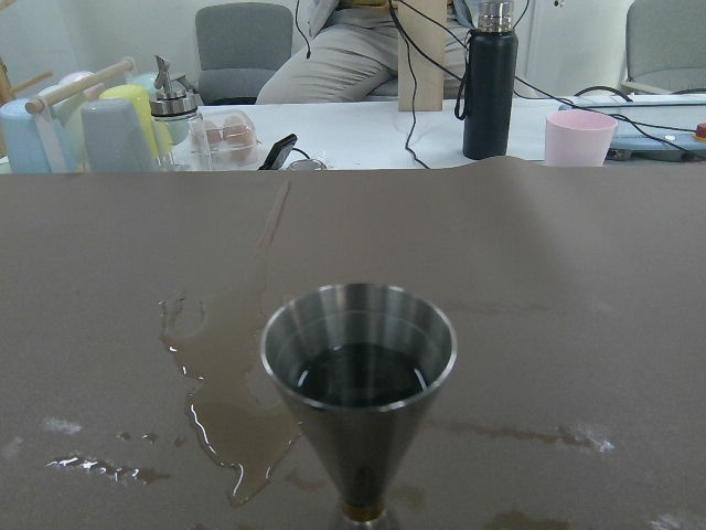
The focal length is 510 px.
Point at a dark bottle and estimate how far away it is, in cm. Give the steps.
Location: (493, 39)
Edge pixels: (467, 77), (513, 82)
Span in the image = sqrt((513 - 467)^2 + (82 - 77)^2) = 46 px
True span ≈ 6.9 cm
Depth = focal length * true span / span in the image = 510 * 6.9 / 46 = 76.5 cm
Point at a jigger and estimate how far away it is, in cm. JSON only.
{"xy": [359, 356], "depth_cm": 14.5}
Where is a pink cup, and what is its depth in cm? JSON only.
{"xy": [579, 135], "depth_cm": 56.0}
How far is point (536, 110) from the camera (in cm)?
104.0
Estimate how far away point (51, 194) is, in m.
0.514
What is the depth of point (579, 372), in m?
0.274
